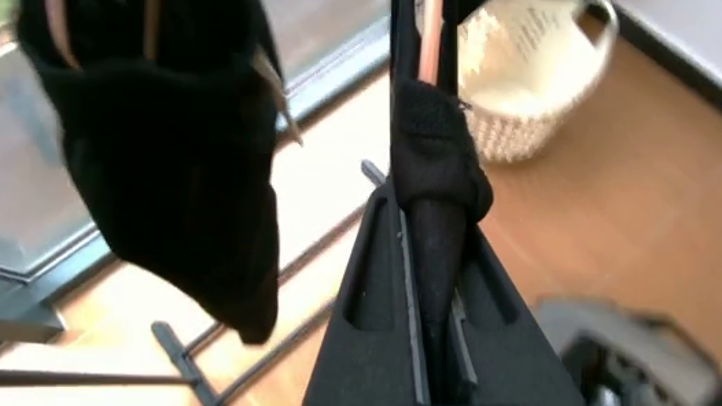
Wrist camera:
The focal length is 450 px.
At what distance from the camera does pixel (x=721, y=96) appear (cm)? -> approximately 132.5 cm
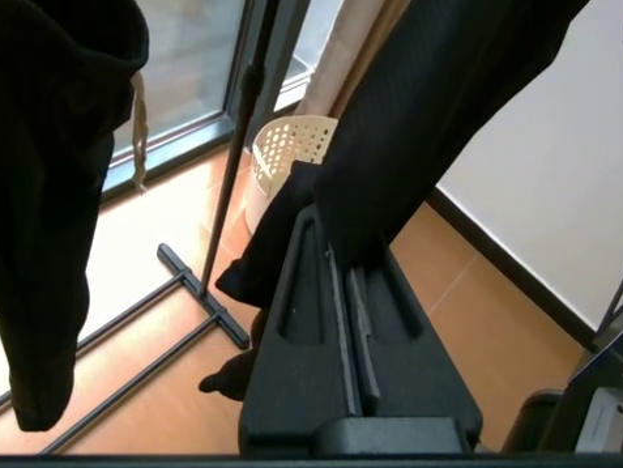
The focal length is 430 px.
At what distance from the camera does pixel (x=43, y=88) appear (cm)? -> approximately 23.6 cm
